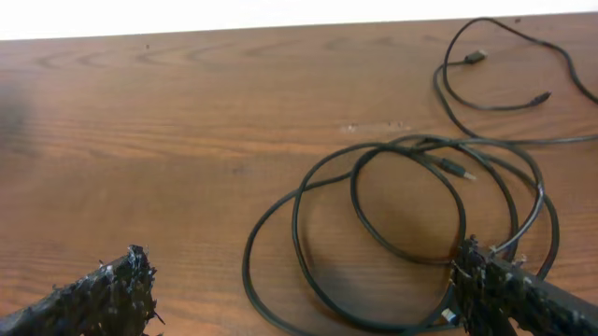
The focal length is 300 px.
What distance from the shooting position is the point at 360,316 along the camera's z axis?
0.728 feet

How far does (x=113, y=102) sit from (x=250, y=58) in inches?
8.56

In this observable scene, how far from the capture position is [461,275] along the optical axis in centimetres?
9.1

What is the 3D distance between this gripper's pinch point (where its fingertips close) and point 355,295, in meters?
0.159

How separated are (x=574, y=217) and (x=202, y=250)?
329 mm

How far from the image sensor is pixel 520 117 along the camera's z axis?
35.7cm

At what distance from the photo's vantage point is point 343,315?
222mm

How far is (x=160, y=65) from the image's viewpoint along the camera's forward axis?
502 millimetres

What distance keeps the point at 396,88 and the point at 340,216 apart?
0.731 feet

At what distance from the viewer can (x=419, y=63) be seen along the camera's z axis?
1.478 feet

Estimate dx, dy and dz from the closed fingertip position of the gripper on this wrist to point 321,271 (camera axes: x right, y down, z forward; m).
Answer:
(0.021, 0.051, 0.153)

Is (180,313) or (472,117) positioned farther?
(472,117)

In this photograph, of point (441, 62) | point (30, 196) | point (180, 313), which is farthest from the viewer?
point (441, 62)

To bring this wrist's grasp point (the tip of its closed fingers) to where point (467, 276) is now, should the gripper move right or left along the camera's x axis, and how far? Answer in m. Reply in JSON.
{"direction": "right", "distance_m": 0.050}

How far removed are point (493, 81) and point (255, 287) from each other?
40.4 cm

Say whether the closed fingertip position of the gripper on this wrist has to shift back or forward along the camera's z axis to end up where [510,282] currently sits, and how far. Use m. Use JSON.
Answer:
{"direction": "back", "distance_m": 0.025}

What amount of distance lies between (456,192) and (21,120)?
566 millimetres

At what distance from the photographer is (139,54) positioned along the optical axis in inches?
21.10

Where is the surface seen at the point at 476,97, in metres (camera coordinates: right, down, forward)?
(0.232, -0.089, 0.388)

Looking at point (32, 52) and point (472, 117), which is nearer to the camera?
point (472, 117)

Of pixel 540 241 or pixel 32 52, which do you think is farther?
pixel 32 52

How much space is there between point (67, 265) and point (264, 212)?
180 mm

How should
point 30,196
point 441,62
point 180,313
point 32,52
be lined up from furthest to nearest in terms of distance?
point 32,52 > point 441,62 > point 30,196 > point 180,313

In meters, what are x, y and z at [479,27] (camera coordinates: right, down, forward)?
(0.314, -0.238, 0.514)

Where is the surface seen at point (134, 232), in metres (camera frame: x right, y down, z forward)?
(-0.154, 0.063, 0.285)

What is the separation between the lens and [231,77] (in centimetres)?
45.9

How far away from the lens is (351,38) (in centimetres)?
51.8
